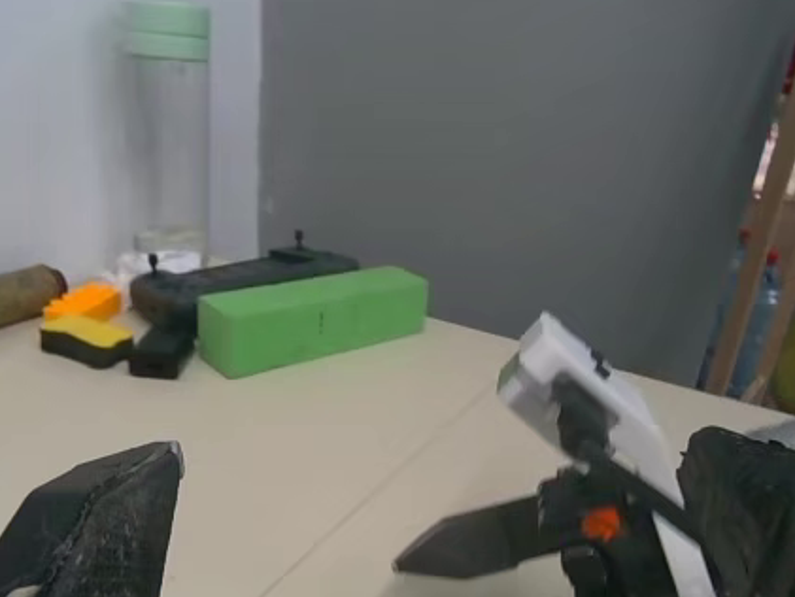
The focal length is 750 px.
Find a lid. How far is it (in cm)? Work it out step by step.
Pixel: (167, 31)
Opposite edges: (128, 29), (209, 32)
Apparent span = sqrt((209 - 128)^2 + (32 - 29)^2) = 81 px
Actual span: about 7.1 cm
Distance = focal length * actual span / apparent span = 750 * 7.1 / 81 = 65.7 cm
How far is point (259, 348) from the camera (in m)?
0.57
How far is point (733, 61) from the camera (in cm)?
89.9
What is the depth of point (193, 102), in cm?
70.3
